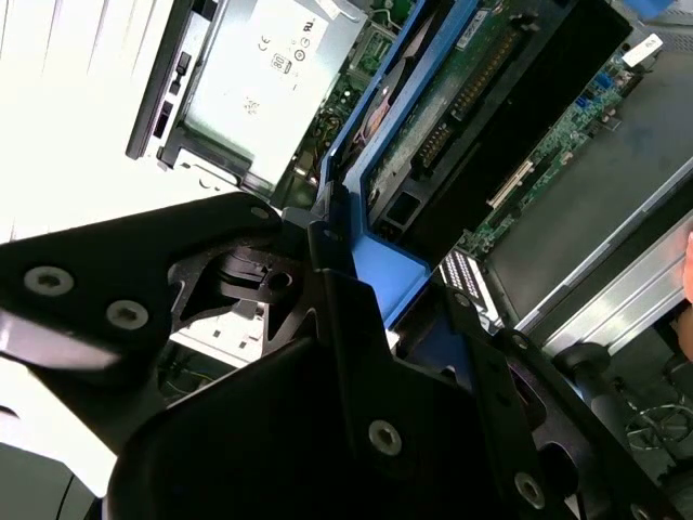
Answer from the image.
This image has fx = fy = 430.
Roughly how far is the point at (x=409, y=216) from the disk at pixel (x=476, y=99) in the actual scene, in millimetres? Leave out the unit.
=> 37
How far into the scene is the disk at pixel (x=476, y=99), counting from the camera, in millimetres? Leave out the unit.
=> 116
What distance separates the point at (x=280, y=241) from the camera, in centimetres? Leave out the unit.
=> 11.2
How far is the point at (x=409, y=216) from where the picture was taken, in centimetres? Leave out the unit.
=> 13.0
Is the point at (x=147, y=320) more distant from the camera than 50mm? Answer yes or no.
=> Yes
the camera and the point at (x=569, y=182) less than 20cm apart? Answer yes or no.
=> No
